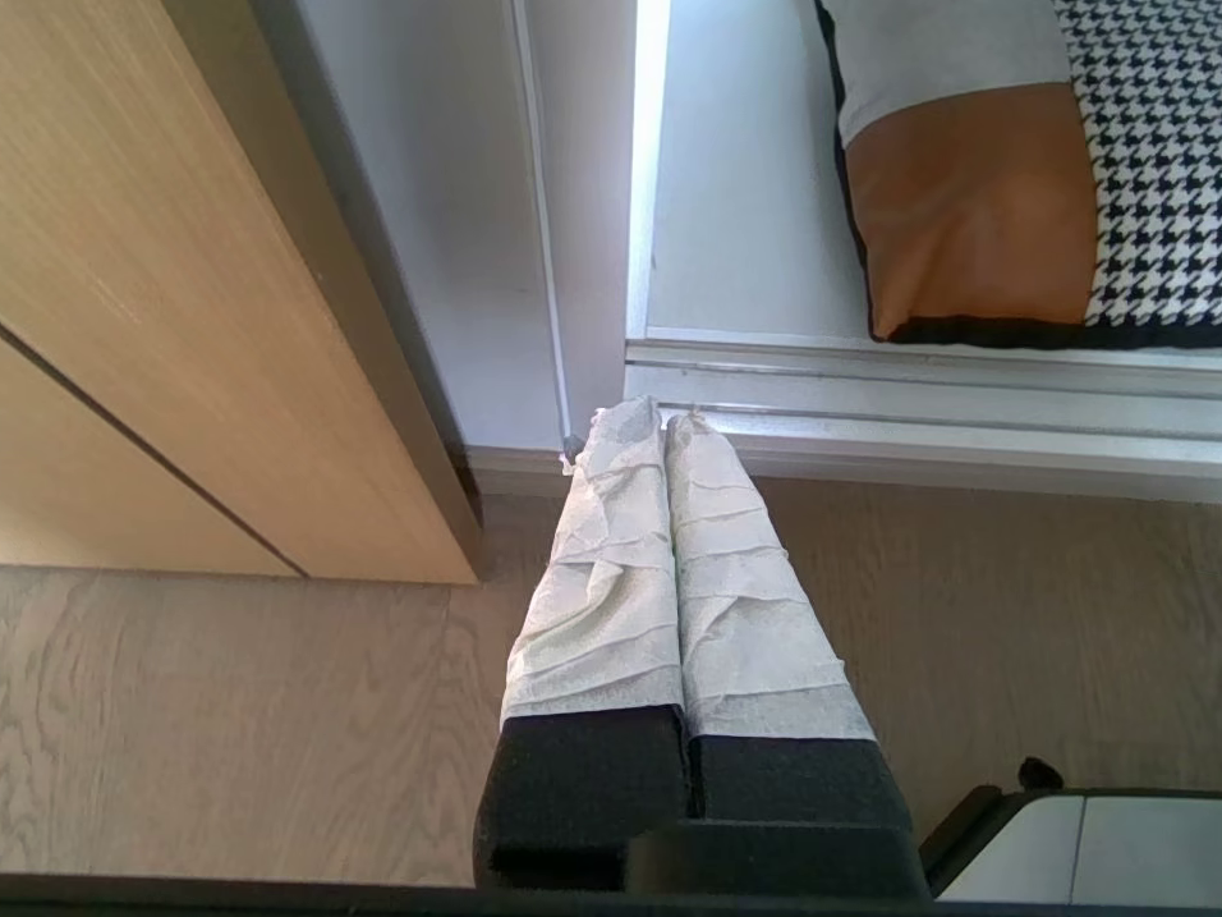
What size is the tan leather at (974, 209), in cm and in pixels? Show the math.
Real size ≈ 19.6 cm
Opposite edges: (959, 95), (990, 318)
Size in pixels = √((990 - 959)² + (318 - 95)²) = 225 px
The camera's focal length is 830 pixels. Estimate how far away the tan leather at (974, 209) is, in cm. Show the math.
Distance = focal length × real size / size in pixels = 830 × 19.6 / 225 = 72.3 cm
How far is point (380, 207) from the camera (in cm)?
44.0
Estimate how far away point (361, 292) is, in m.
0.372
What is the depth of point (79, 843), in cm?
67.4
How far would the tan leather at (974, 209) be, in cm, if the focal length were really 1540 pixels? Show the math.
Distance = focal length × real size / size in pixels = 1540 × 19.6 / 225 = 134.2 cm
